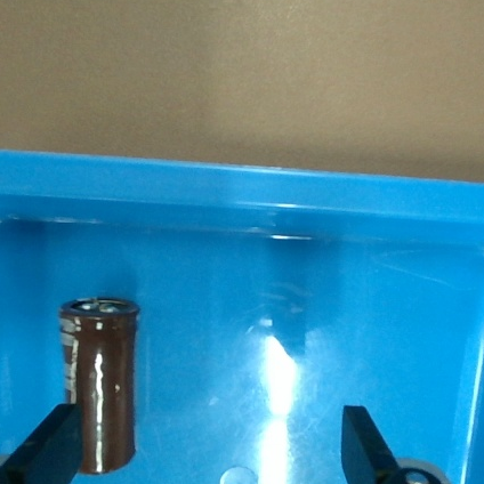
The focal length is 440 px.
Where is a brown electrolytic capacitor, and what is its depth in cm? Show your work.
Position in the image: (97, 324)
Opposite edges: (65, 385), (132, 385)
Size in the image = 132 − 65 = 67 px
True size ≈ 2.4 cm
Depth = focal length × true size ÷ size in the image = 440 × 2.4 ÷ 67 = 15.8 cm
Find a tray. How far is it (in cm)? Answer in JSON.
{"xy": [298, 296], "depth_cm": 18.7}
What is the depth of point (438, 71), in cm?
18.0
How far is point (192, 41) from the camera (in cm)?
17.1
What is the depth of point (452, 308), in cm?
19.3
